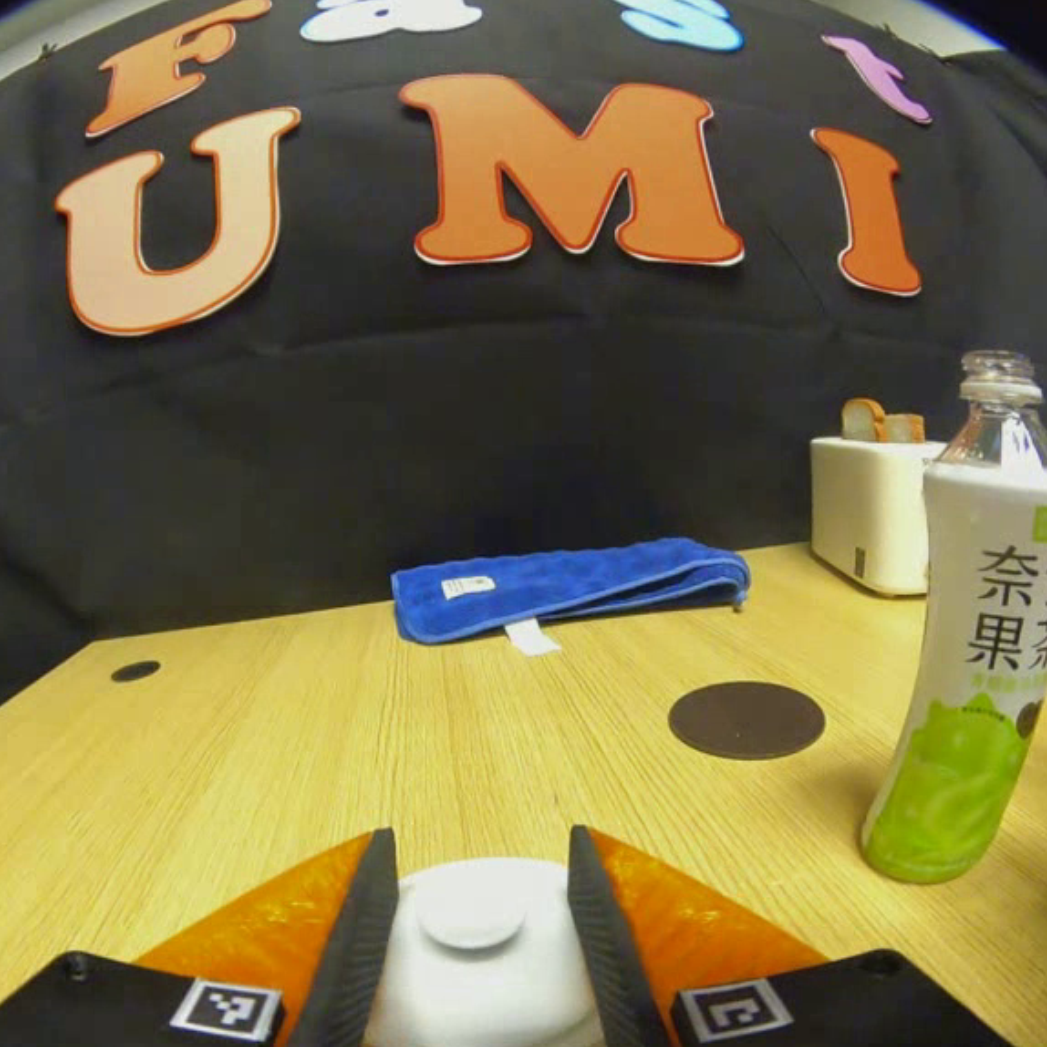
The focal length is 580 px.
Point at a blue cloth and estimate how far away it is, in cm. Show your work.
Location: (568, 584)
Edge pixels: (397, 608), (744, 561)
Apparent size = sqrt((744 - 397)^2 + (608 - 561)^2) = 350 px
Real size ≈ 35.1 cm
Depth = focal length * real size / apparent size = 580 * 35.1 / 350 = 58.2 cm
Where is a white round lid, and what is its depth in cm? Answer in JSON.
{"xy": [486, 1031], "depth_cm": 9.3}
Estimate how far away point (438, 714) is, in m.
0.406
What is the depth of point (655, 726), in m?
0.350
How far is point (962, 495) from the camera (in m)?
0.123
